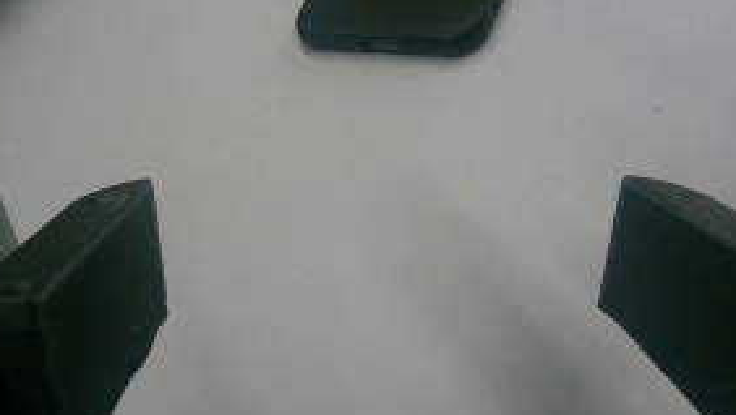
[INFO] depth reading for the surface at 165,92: 10 inches
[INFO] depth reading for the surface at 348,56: 9 inches
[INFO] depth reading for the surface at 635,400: 5 inches
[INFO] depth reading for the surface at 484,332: 6 inches
